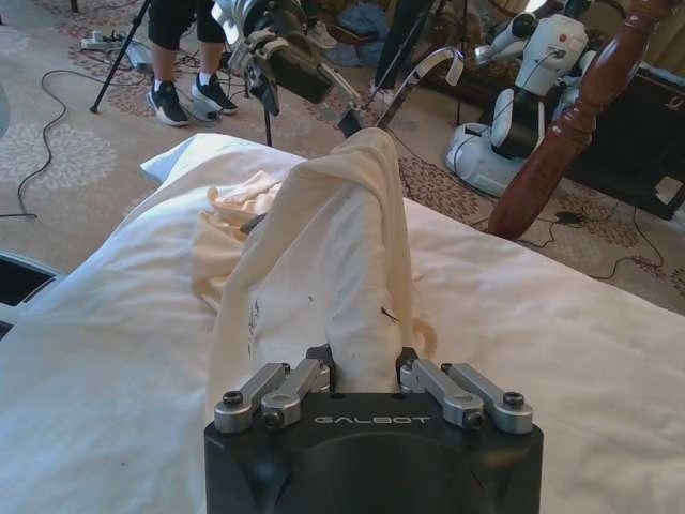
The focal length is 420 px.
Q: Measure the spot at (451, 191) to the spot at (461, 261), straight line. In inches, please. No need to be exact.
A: 68 in
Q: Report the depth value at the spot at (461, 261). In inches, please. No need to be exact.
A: 31 in
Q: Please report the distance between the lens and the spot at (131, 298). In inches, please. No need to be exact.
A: 21 in
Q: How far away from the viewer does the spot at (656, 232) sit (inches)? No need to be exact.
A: 113 in
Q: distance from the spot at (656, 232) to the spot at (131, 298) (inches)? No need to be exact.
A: 135 in
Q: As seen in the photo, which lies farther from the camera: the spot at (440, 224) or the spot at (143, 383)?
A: The spot at (440, 224)
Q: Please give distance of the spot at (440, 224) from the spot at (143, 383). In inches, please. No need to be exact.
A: 24 in
